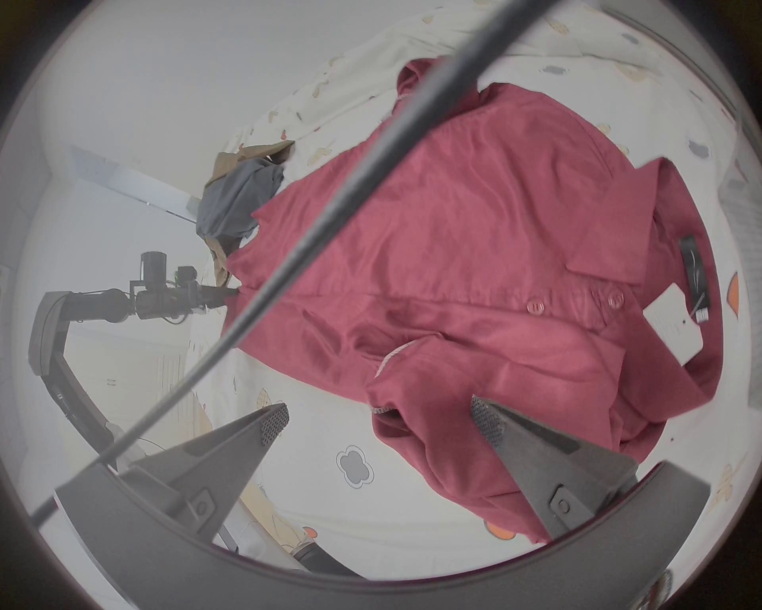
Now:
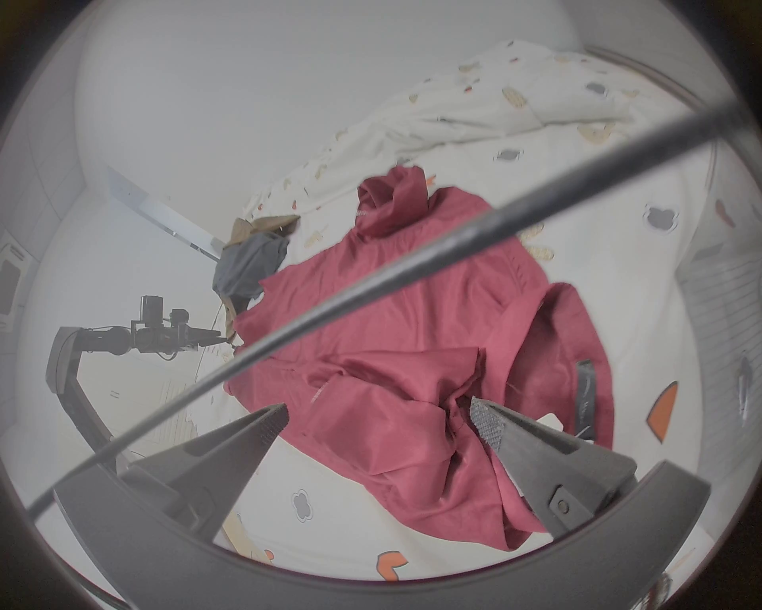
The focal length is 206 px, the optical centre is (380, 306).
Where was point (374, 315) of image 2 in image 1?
[440, 204]
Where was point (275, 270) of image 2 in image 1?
[271, 196]
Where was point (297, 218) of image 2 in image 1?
[290, 144]
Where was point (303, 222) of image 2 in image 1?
[298, 146]
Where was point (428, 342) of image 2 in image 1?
[529, 223]
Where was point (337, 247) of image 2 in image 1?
[362, 145]
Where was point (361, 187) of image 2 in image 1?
[403, 70]
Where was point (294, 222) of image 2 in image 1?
[287, 149]
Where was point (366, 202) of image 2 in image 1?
[409, 86]
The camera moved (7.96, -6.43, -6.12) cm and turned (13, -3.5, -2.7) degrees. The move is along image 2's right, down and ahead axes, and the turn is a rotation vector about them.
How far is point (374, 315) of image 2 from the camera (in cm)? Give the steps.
Match in image 1: (440, 204)
Lens distortion: too large to triangulate
Depth by eye ~ 25.6 cm
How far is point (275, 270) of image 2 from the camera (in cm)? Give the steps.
Match in image 1: (271, 196)
Lens distortion: too large to triangulate
Depth by eye ~ 59.6 cm
